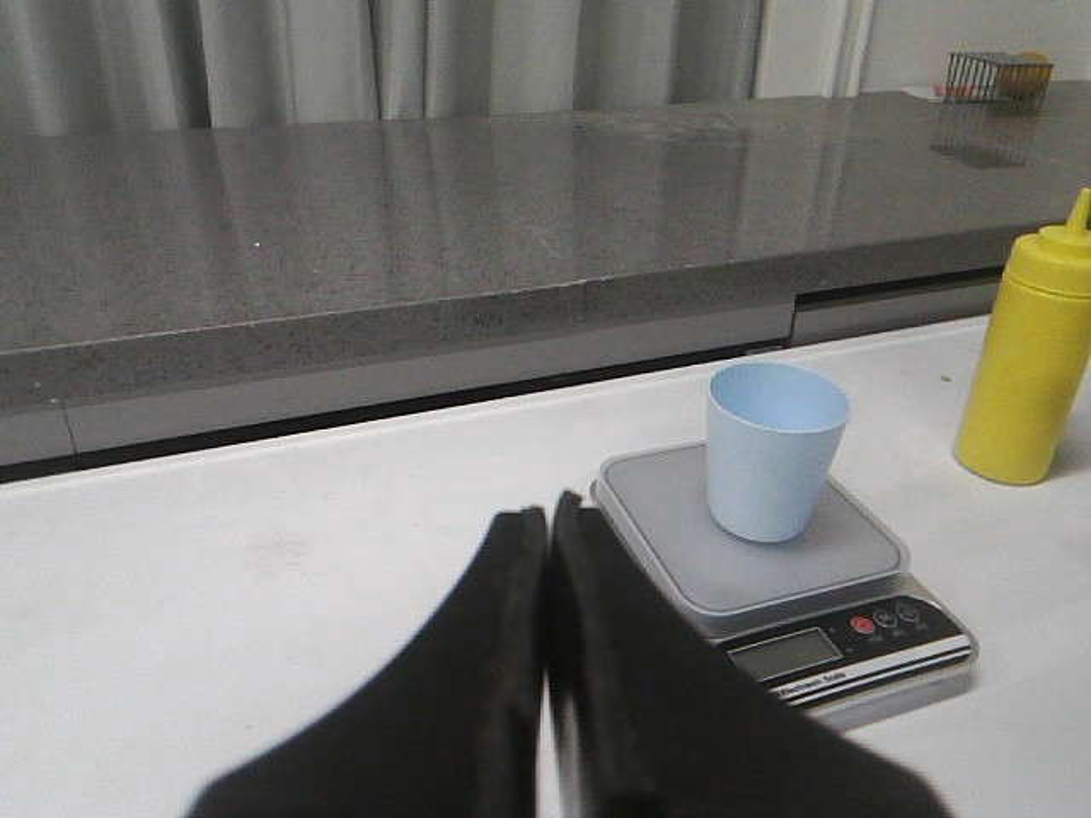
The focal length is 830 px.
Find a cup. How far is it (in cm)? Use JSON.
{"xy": [771, 501], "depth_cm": 45.3}
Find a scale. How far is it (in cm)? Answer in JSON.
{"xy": [820, 614], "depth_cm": 44.9}
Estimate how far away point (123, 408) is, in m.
0.58
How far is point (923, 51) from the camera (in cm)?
138.3
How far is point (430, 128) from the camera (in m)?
1.12
